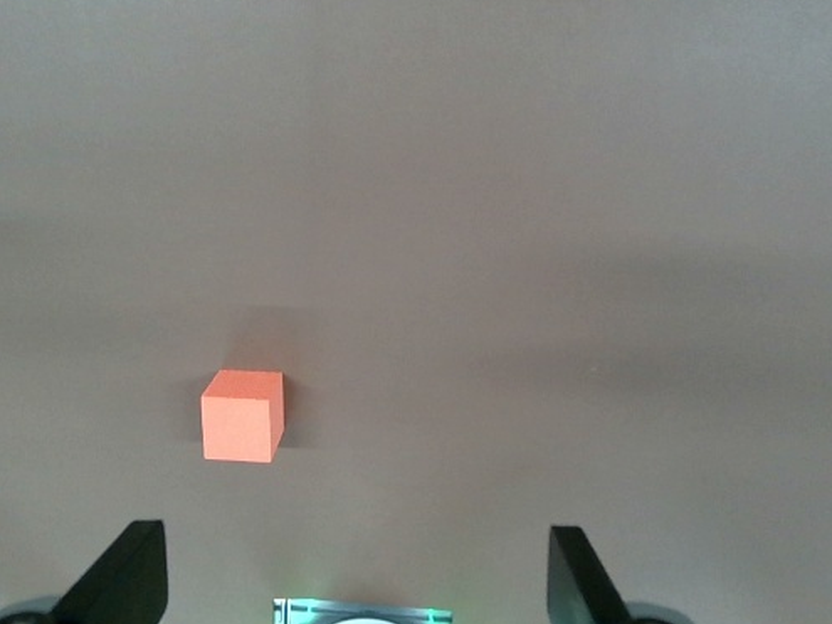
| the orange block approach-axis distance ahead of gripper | 400 mm |
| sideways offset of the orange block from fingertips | left 128 mm |
